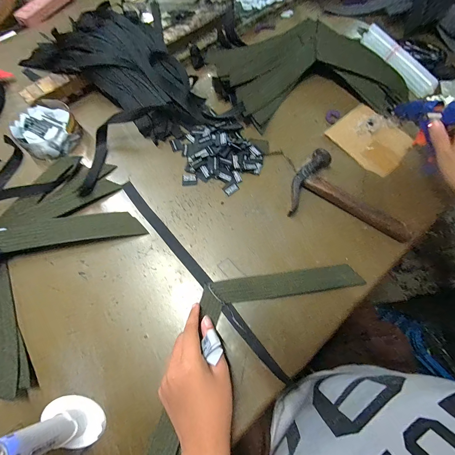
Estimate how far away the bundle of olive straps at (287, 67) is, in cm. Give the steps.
Endpoints: (207, 56), (408, 97)
Actual size: about 38.8 cm
Size in pixels = sqrt((408 - 207)^2 + (97 - 56)^2) = 205 px
Focal length: about 240 px
Distance = focal length * actual size / size in pixels = 240 * 38.8 / 205 = 45.4 cm
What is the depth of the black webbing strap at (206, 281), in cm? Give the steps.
Endpoints: (125, 184), (289, 384)
Actual size: about 36.8 cm
Size in pixels = sqrt((289 - 125)^2 + (384 - 184)^2) = 259 px
Distance = focal length * actual size / size in pixels = 240 * 36.8 / 259 = 34.1 cm
